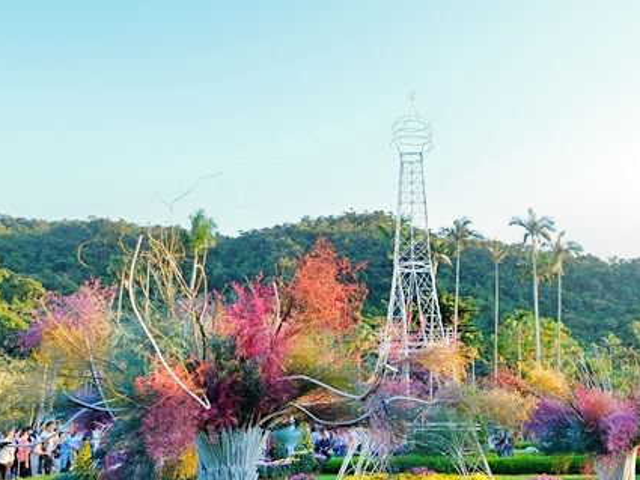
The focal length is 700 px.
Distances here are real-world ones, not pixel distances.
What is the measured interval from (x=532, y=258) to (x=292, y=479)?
34712 millimetres

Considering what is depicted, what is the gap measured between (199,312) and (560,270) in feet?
145

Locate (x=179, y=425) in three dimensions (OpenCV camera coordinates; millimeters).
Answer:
(-849, 1133, 4296)

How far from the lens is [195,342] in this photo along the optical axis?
4728mm

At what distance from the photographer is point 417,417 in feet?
15.3

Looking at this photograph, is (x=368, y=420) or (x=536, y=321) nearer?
(x=368, y=420)

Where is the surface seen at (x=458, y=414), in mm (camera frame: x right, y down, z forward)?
(999, 1263, 4911)

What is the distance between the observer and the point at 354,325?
507cm

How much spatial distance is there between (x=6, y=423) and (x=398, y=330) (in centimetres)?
289

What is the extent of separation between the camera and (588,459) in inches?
270

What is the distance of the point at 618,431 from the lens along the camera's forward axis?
6.15 meters

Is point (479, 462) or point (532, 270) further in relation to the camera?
point (532, 270)

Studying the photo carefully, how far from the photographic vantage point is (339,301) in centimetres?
487

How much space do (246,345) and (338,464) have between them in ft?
66.2

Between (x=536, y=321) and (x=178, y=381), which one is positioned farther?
(x=536, y=321)

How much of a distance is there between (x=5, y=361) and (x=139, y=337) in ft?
7.21

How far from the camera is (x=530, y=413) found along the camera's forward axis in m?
6.72

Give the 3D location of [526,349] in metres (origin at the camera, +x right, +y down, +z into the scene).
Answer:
(13.82, 7.37, 45.40)

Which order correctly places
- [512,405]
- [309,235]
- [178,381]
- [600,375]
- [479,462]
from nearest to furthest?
[178,381] < [512,405] < [600,375] < [479,462] < [309,235]

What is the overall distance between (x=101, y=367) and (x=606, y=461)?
493cm

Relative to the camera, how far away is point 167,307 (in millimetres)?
5073

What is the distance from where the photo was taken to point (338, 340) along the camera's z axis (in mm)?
4977

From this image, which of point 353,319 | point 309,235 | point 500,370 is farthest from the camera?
point 309,235
